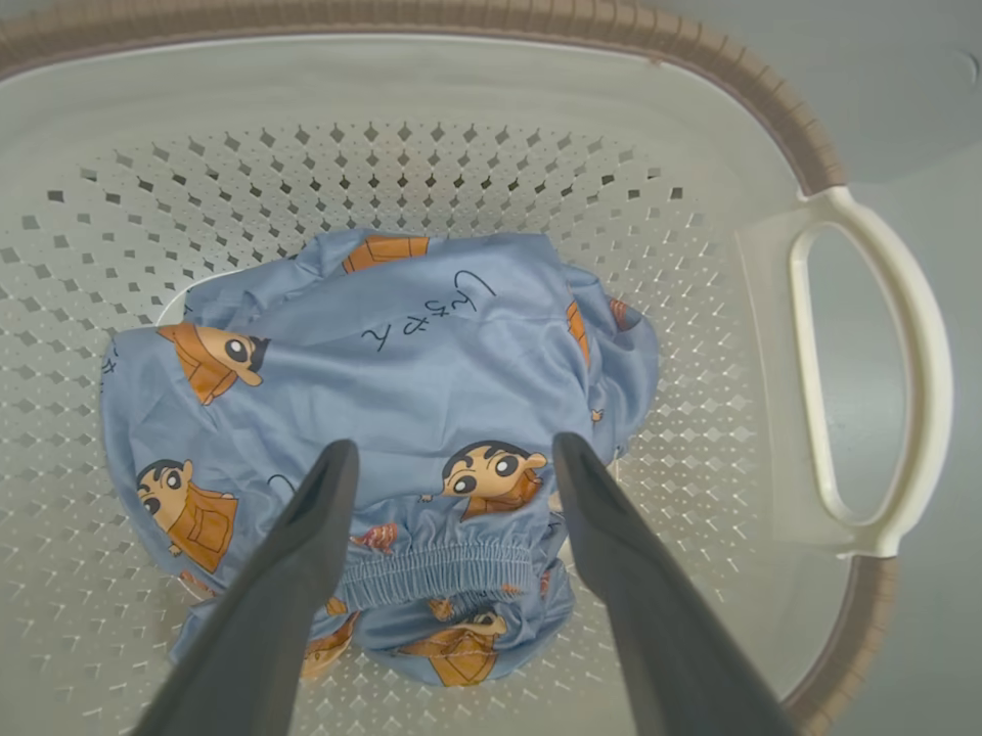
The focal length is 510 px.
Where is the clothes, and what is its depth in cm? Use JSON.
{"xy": [405, 369], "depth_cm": 18.1}
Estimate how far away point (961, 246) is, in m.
0.34
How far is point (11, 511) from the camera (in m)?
0.16
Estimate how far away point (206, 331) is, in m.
0.19
